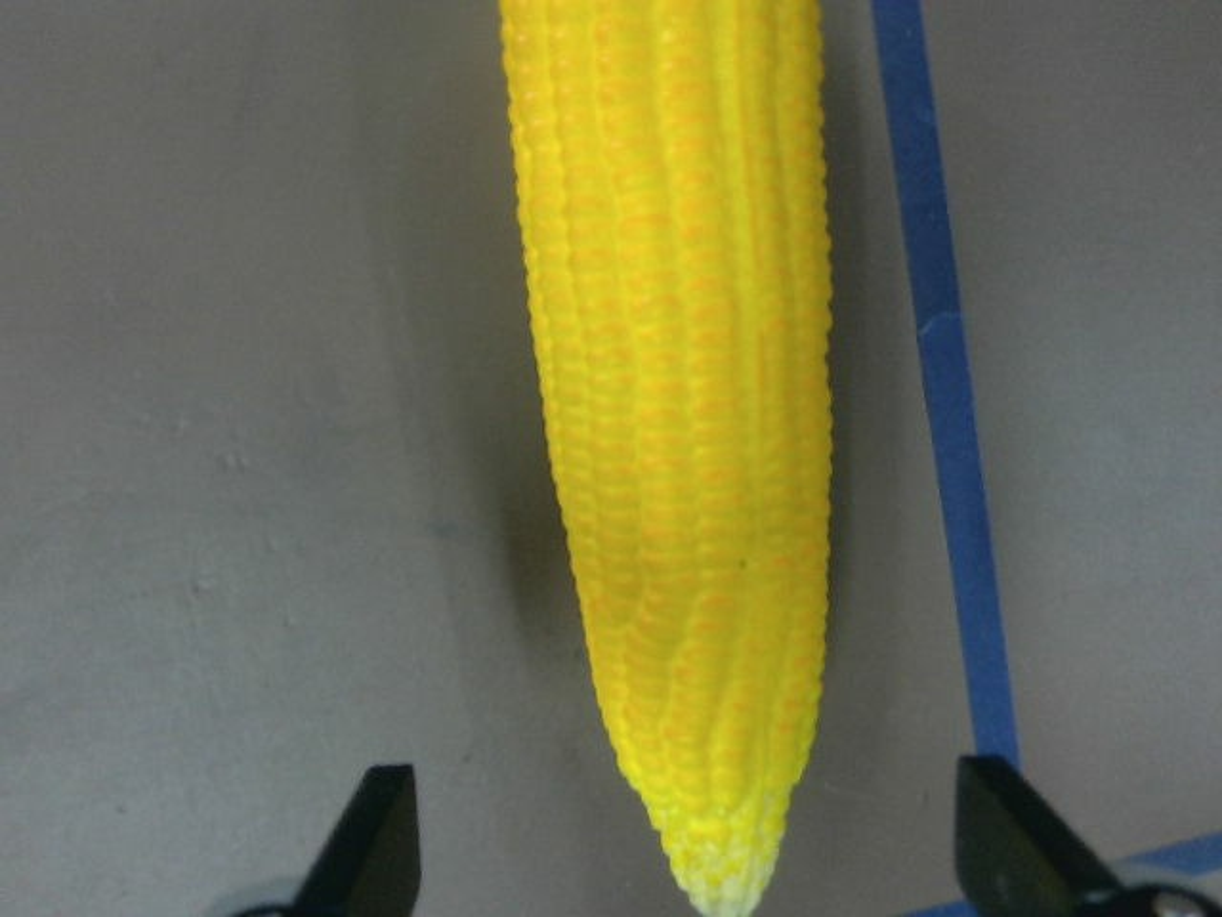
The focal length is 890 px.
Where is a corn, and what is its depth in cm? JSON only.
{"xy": [669, 115], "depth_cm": 12.9}
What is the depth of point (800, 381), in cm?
14.2
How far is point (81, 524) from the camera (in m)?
0.169
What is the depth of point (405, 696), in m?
0.181
